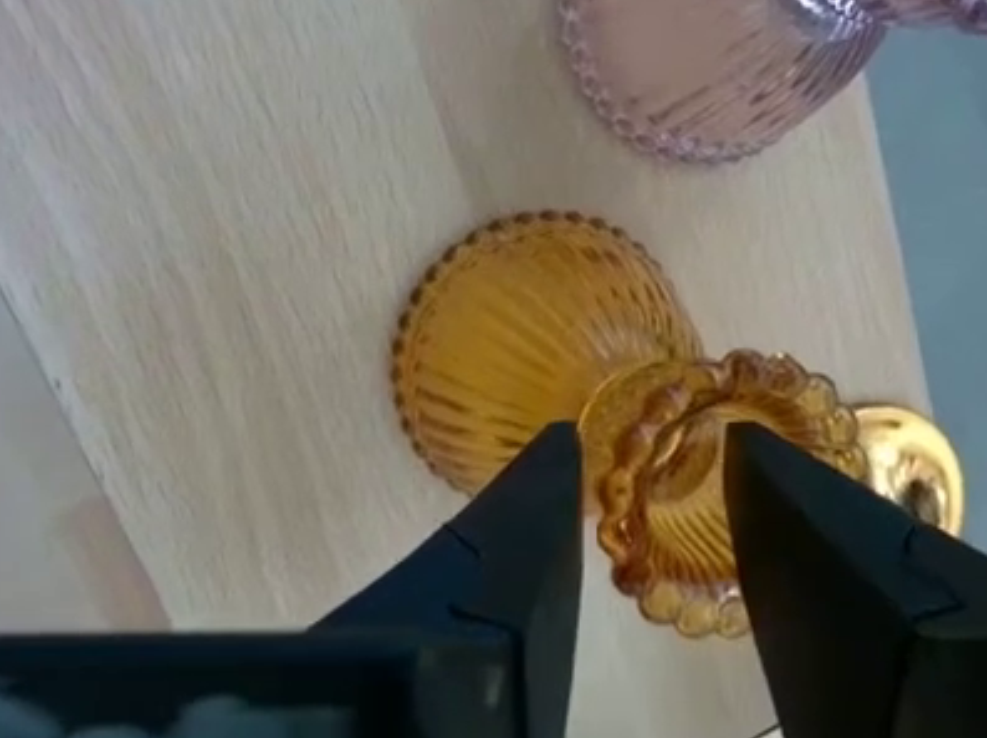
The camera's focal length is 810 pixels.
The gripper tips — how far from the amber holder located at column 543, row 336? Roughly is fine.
around 6 cm
